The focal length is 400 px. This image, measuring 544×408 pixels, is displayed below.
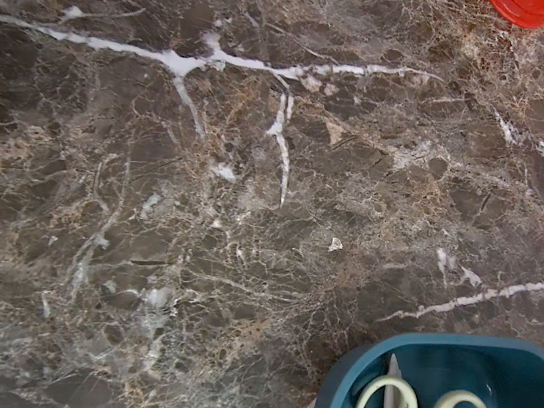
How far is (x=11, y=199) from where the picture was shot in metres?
0.25

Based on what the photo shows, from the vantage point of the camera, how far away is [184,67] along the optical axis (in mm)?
277

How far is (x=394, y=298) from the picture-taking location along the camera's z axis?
0.26 metres

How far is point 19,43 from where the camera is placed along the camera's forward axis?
0.27 metres

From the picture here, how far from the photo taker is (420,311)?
0.26 m

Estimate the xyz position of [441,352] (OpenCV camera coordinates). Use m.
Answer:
(0.118, 0.098, 0.252)

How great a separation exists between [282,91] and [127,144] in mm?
99

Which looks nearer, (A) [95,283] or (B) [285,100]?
(A) [95,283]

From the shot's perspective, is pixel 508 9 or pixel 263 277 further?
pixel 508 9

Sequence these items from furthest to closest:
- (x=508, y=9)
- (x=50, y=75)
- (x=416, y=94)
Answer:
(x=508, y=9) > (x=416, y=94) > (x=50, y=75)

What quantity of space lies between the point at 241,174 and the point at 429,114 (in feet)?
0.49

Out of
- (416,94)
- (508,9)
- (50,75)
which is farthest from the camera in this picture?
(508,9)

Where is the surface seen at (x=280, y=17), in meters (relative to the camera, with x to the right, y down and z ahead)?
(0.010, -0.119, 0.295)

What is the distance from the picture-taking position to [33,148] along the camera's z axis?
0.835ft

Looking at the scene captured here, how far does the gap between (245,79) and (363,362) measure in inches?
7.30

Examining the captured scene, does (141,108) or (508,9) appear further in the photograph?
(508,9)

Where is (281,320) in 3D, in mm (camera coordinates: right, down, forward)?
(7, 69, 250)

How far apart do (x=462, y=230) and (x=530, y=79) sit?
154 mm

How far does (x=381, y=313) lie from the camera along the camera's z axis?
260 millimetres

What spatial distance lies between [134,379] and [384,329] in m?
0.15

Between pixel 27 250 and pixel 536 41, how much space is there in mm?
408

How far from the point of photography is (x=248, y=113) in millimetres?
277

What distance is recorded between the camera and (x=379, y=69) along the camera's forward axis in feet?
0.98
